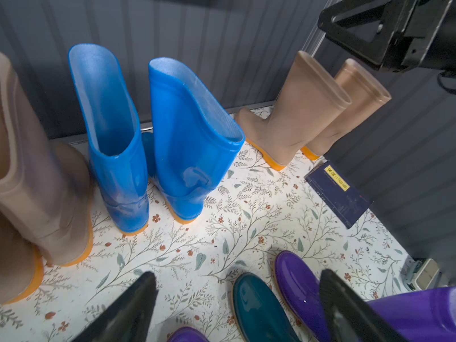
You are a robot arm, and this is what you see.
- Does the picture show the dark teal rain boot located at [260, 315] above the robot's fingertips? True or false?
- false
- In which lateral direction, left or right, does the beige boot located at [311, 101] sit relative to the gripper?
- right
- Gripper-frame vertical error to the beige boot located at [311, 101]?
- 0.9 inches up
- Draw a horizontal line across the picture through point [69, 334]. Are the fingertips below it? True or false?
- false
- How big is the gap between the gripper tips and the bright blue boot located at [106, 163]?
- 5.9 inches
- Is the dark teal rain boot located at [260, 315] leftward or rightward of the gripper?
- right
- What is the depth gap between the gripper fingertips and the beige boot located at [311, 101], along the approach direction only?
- 15.1 inches
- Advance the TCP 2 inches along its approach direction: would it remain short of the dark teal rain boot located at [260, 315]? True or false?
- true
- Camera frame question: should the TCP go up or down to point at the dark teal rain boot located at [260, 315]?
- down
